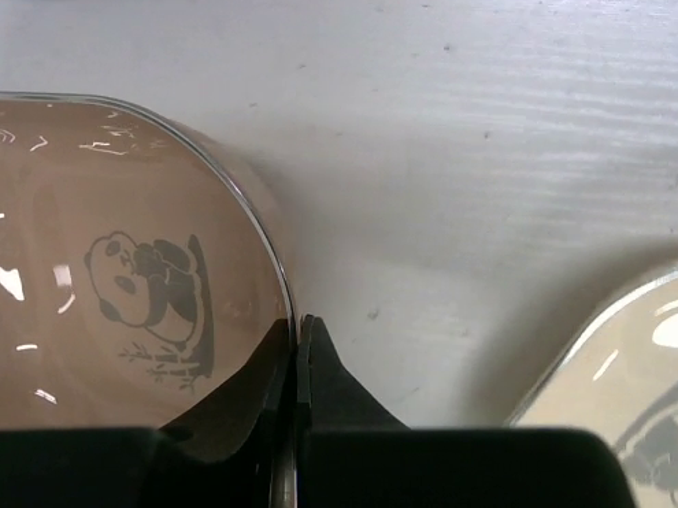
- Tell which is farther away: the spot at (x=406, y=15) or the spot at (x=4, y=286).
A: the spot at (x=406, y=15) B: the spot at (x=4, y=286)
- B: the spot at (x=4, y=286)
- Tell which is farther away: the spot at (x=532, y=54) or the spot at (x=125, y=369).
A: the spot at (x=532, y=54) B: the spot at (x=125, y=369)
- B: the spot at (x=125, y=369)
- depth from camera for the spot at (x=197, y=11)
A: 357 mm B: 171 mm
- B: 171 mm
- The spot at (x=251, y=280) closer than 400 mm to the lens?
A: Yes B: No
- A: Yes
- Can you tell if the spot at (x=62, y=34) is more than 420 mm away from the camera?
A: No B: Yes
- A: No
